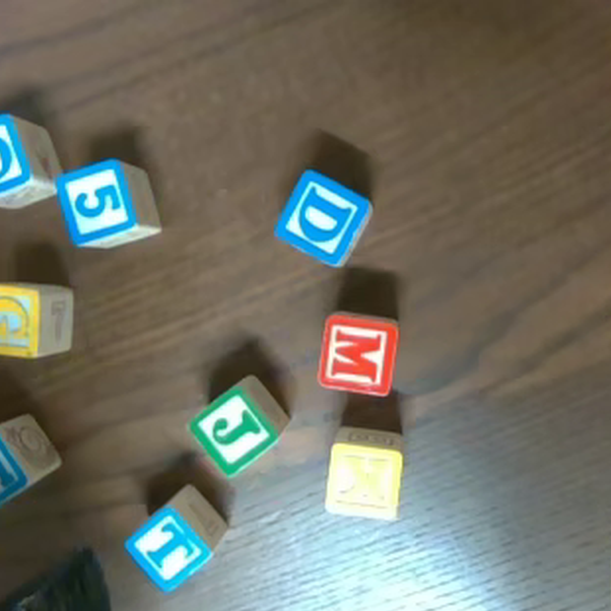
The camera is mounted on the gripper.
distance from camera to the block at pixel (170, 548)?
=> 28.5 cm
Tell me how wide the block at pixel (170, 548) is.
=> 4.1 cm
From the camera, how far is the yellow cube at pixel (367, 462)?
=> 27.3 cm
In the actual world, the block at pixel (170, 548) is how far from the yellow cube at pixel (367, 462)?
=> 9.7 cm
